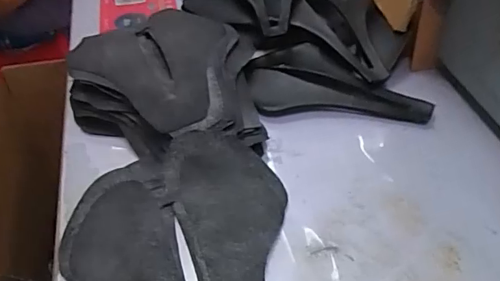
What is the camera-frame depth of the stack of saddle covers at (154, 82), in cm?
56.2
